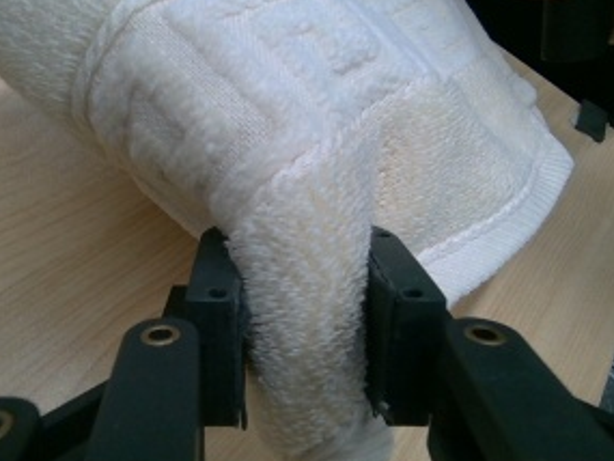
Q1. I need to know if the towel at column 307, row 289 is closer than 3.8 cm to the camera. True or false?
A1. False.

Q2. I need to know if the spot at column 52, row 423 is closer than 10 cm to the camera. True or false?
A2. True.

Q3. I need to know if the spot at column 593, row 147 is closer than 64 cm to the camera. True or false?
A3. True.

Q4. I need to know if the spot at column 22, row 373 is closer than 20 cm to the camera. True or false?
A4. True.

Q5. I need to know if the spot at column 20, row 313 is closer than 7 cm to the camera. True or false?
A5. False.

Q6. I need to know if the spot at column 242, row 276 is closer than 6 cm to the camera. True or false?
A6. False.

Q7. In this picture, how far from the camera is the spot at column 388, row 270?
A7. 8.5 cm.

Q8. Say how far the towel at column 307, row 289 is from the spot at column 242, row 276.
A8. 1.2 cm.

